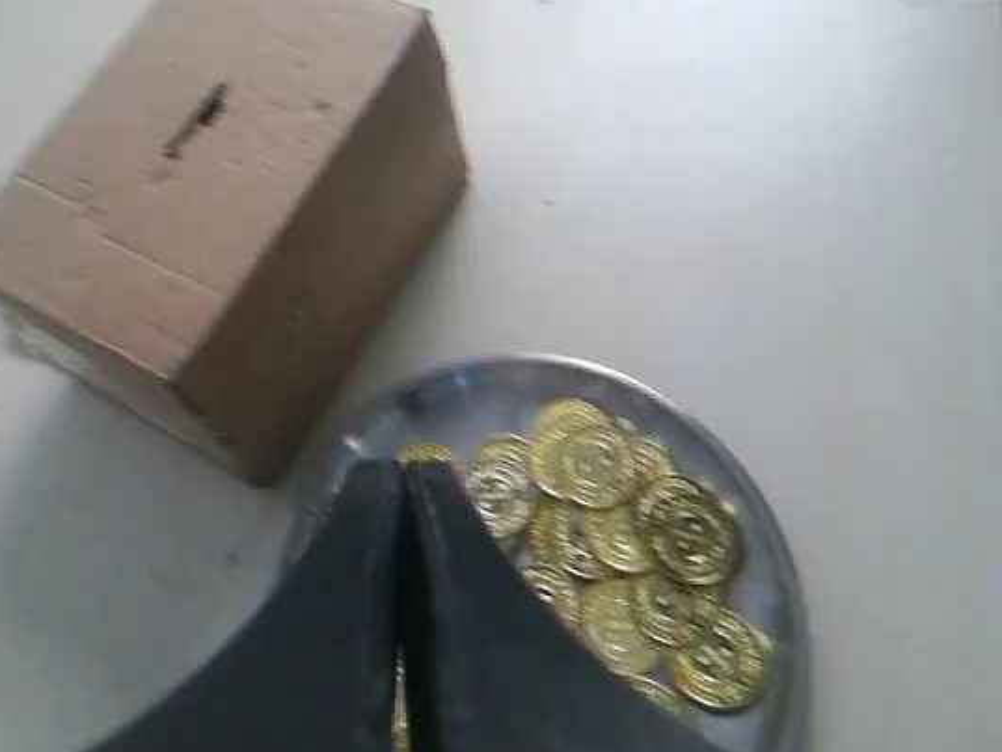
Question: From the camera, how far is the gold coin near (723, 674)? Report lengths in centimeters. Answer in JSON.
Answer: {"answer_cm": 33.2}

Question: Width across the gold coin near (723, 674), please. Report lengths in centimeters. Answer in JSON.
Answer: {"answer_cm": 3.2}

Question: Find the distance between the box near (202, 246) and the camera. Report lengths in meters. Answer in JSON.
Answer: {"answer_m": 0.353}

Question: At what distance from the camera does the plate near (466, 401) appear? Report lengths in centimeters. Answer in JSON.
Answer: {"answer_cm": 40.6}

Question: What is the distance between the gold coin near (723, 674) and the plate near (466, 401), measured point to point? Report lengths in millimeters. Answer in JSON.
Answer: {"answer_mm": 144}

